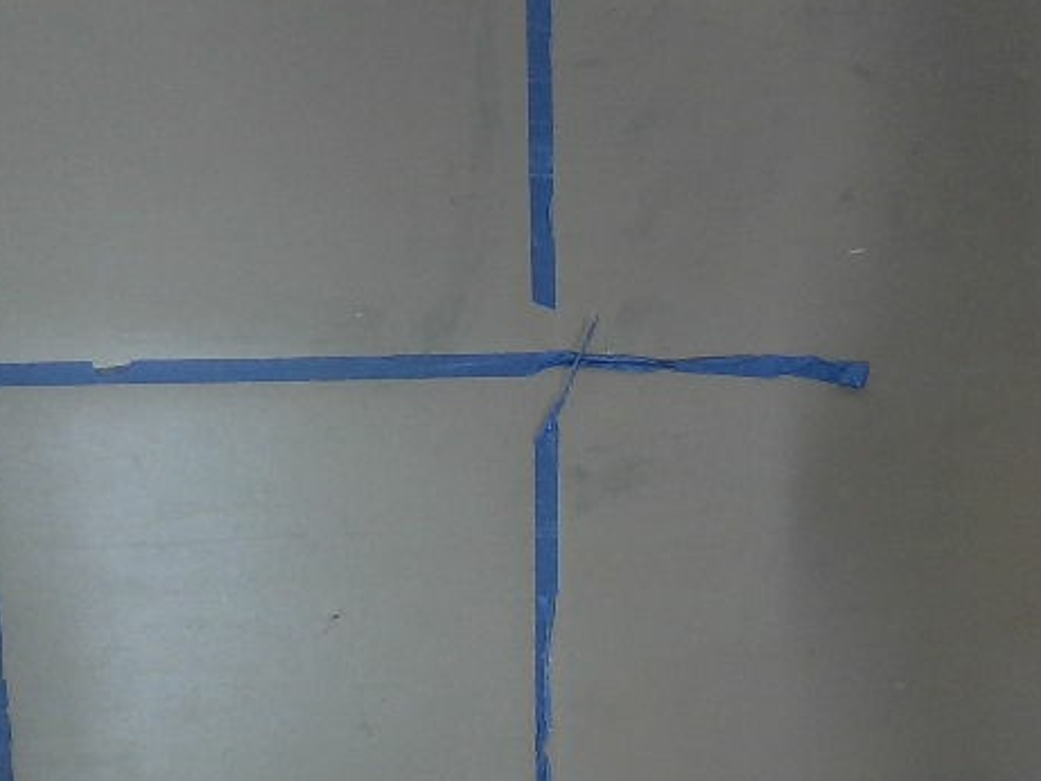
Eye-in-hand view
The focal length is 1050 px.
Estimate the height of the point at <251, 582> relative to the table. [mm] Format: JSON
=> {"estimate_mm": 0}
